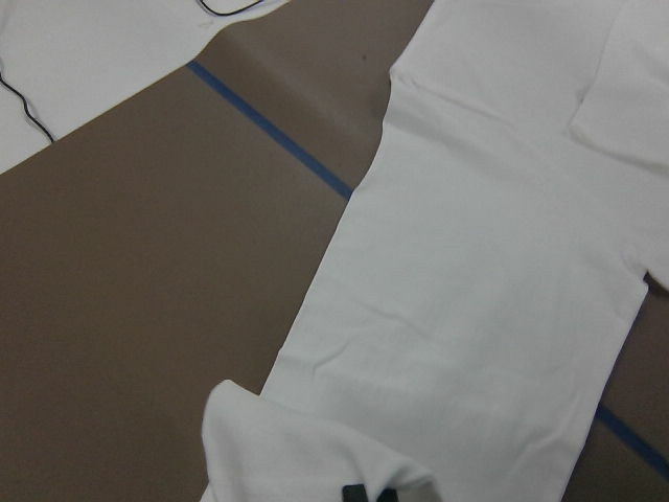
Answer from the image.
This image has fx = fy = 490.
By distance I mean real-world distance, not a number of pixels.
Q1. need distance the spot at (238,67) to the spot at (477,196)
A1. around 25.1cm

Q2. what is distance of the spot at (306,392) to the camera
A2. around 30.4cm

Q3. I'd like the distance from the camera to the spot at (478,66).
A3. around 44.8cm

Q4. How far away does the spot at (477,196) sit from the point where this was shot?
A4. around 37.5cm

Q5. Estimate the camera's range to the spot at (618,247).
A5. around 34.8cm

Q6. Report the point-to-point distance between the spot at (306,392) and the spot at (40,201).
A6. around 26.3cm

